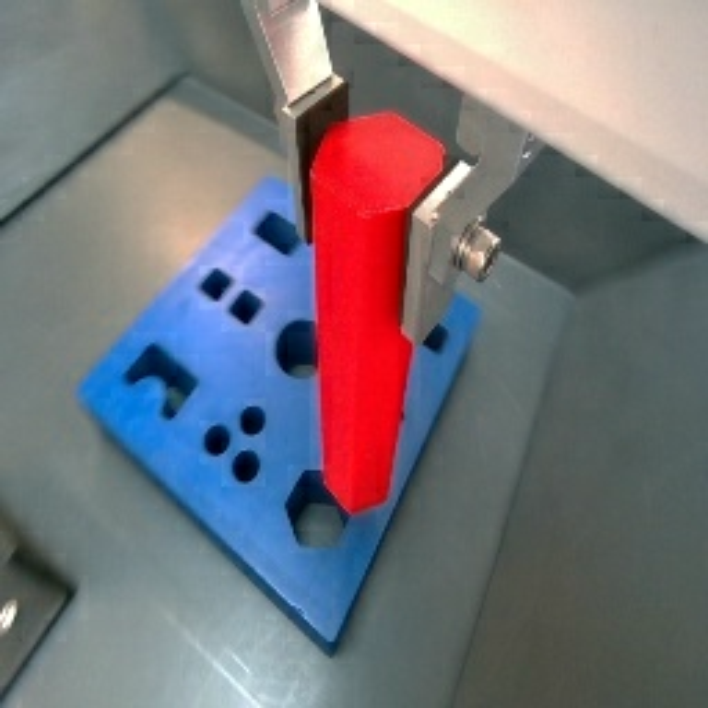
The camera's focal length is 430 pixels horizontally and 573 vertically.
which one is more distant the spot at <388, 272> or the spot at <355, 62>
the spot at <355, 62>
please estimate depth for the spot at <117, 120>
52.8 cm
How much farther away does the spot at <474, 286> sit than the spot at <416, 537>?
11.4 cm
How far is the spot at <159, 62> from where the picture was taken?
55.8 cm
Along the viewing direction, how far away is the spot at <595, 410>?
33.5 cm
